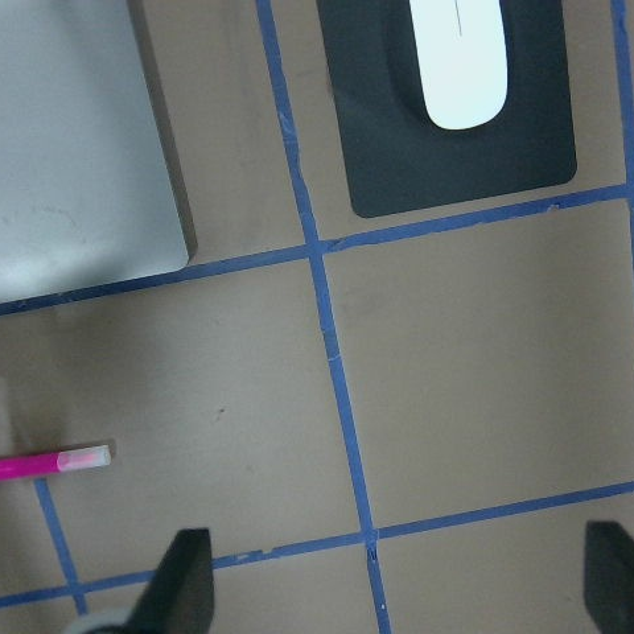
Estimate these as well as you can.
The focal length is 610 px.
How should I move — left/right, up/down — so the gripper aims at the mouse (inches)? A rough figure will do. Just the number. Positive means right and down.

(2, -9)

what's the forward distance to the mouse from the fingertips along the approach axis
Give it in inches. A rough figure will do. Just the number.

11

